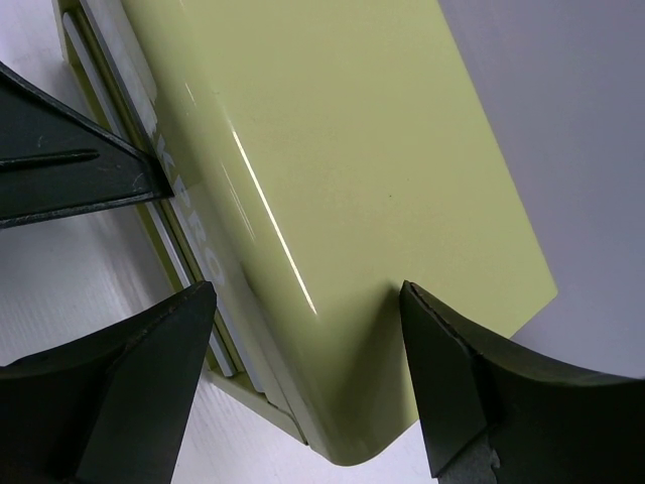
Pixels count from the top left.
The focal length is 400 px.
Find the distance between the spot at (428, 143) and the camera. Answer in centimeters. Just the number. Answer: 17.1
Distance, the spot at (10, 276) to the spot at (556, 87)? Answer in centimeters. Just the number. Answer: 43.3
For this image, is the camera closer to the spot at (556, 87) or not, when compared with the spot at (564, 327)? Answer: Yes.
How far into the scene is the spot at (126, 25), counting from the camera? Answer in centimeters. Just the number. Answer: 13.8
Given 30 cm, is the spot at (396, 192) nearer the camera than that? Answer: Yes.
